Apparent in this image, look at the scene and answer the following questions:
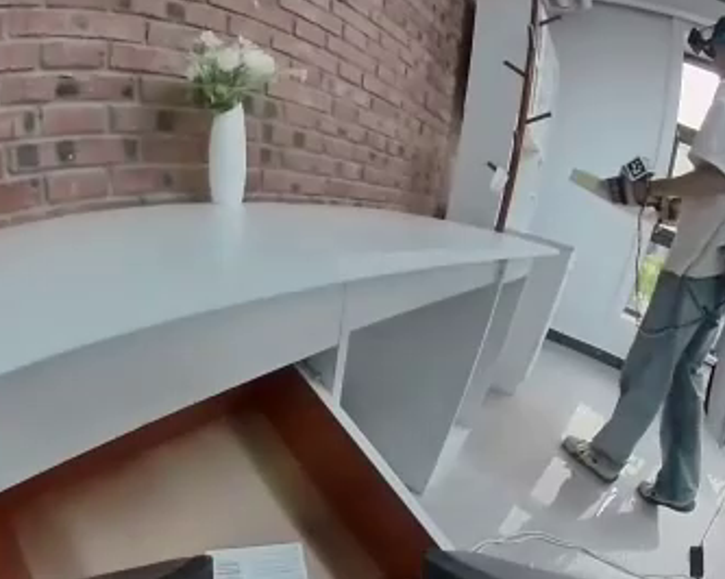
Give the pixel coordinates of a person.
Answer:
(704,275)

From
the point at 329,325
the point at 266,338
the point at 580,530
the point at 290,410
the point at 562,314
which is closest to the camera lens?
the point at 266,338

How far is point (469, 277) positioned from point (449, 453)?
0.834 metres

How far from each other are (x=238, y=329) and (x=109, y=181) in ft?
1.838

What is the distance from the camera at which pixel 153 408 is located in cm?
13.8

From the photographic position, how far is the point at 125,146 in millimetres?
527

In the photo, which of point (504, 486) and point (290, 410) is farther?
point (504, 486)

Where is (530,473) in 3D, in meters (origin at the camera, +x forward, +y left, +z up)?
(1.029, -0.648, -0.639)

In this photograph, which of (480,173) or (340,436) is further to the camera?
(480,173)

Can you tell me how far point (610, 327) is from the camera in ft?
7.575

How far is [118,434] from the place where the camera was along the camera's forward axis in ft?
0.402

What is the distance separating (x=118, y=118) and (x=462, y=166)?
1426 mm

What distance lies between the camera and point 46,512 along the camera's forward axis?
15.0cm

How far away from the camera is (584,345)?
2415mm

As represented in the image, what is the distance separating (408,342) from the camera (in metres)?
0.830

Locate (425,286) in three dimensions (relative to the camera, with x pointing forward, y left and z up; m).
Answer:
(0.375, -0.070, 0.005)

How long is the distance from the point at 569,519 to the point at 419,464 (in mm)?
592

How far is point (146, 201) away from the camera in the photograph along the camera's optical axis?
58.4 cm
